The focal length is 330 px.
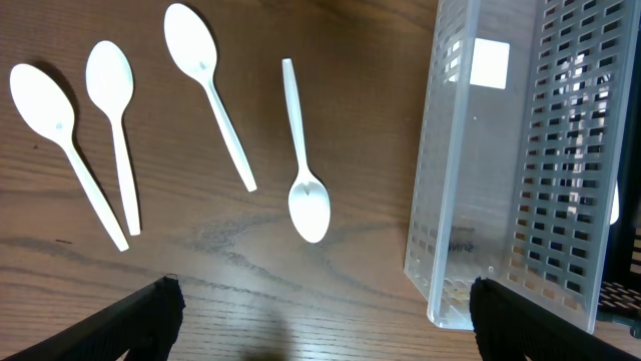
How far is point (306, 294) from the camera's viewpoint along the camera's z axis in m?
0.307

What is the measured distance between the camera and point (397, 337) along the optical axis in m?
0.320

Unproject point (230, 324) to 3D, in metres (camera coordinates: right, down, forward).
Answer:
(-0.086, 0.132, 0.300)

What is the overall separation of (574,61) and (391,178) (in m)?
0.185

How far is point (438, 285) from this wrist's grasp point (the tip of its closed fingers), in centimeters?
16.3

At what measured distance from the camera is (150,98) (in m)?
0.282

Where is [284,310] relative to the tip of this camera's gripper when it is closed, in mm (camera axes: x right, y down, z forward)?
(-35, 88, 210)

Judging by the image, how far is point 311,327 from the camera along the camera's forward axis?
0.309 metres

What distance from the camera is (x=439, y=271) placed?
231 mm

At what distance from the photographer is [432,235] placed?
25.8 cm

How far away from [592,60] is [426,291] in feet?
0.751

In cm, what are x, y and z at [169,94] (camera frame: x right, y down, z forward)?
(-13.5, -7.6, 28.4)

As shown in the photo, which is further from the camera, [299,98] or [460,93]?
[299,98]

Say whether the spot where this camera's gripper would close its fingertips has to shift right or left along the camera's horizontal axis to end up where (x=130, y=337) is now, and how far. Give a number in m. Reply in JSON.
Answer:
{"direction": "left", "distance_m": 0.043}

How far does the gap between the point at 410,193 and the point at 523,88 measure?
156mm

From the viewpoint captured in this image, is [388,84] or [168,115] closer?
[168,115]

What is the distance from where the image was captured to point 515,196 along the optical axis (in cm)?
32.3

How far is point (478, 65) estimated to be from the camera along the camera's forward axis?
0.316 m

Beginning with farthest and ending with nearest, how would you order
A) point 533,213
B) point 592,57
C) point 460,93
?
point 533,213
point 592,57
point 460,93

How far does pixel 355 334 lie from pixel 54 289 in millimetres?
272

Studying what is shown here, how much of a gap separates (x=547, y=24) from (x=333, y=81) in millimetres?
217

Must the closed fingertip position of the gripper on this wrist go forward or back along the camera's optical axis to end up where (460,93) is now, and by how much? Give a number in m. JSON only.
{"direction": "forward", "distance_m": 0.131}

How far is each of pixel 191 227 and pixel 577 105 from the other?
13.64 inches

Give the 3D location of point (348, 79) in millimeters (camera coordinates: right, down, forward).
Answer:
(23, -95, 303)

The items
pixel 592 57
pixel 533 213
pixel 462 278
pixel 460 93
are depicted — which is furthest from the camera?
pixel 462 278

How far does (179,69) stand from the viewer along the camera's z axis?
284mm
